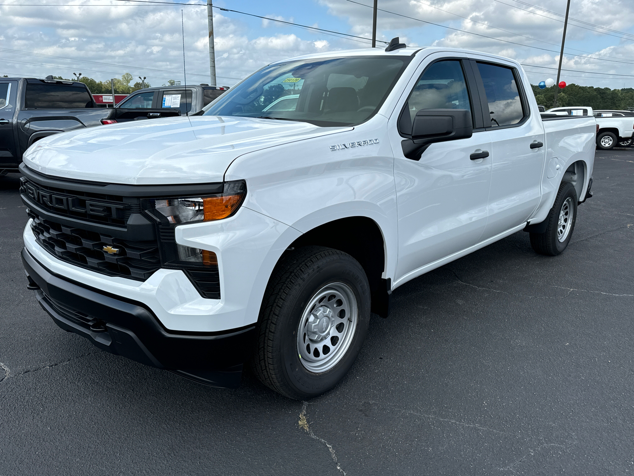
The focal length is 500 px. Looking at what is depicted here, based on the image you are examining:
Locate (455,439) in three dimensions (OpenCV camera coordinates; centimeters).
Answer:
(67, 98, 244)

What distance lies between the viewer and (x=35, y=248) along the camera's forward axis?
9.09 feet

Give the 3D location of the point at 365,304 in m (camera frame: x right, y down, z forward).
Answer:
(0.28, 0.39, 2.90)

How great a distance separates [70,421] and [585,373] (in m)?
2.94

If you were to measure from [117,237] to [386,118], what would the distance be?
161cm

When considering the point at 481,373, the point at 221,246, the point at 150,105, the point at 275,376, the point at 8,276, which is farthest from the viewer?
the point at 150,105

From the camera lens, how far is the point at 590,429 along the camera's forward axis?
2.51 metres

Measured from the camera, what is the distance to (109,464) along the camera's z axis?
2.25 metres

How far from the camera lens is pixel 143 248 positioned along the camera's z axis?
2.14 m

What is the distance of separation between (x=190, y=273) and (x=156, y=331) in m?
0.29

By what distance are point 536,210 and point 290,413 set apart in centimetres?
323

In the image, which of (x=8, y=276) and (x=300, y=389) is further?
(x=8, y=276)

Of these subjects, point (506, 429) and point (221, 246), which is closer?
point (221, 246)

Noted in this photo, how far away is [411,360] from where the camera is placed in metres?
3.20

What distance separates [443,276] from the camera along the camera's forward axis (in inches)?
188

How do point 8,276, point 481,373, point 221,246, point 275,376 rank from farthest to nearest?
point 8,276 → point 481,373 → point 275,376 → point 221,246

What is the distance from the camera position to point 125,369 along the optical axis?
301cm

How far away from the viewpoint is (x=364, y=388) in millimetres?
2885

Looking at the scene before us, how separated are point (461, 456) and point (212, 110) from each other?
9.47 feet

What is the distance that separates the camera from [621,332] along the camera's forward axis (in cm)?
363

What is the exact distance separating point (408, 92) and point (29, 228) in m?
2.45

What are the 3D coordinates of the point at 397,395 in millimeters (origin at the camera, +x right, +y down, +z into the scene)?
(455, 888, 2816)

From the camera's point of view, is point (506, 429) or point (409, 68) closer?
point (506, 429)
